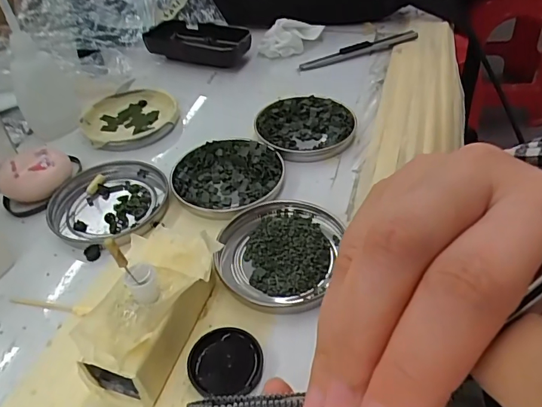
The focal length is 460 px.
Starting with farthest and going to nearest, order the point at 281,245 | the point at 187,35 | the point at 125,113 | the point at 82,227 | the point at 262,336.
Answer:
1. the point at 187,35
2. the point at 125,113
3. the point at 82,227
4. the point at 281,245
5. the point at 262,336

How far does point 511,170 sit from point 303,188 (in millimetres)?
197

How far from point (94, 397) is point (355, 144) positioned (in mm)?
245

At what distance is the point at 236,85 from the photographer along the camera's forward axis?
440 mm

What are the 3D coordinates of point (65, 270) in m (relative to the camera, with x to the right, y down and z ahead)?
(-0.126, 0.041, 0.279)

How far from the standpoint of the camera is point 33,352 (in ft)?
0.78

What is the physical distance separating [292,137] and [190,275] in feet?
0.56

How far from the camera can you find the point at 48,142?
381 mm

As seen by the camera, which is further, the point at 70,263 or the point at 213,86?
the point at 213,86

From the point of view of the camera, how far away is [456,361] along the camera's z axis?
9.9cm

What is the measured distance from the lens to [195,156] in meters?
0.34

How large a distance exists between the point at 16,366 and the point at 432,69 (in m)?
0.40

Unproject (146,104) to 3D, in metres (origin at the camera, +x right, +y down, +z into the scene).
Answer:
(-0.113, -0.090, 0.415)

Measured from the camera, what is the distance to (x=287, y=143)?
351 millimetres

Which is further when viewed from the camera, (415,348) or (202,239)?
(202,239)

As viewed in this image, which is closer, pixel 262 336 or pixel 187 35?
pixel 262 336

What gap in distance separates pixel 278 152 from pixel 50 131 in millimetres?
197

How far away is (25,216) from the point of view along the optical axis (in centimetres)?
31.4

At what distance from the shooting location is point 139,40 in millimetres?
482

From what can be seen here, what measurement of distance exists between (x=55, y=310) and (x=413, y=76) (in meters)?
0.34

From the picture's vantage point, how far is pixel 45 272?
0.28 metres

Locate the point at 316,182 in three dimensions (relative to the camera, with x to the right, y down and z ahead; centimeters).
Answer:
(3.2, -1.5, 32.5)

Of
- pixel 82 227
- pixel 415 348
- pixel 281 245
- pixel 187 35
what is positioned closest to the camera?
pixel 415 348
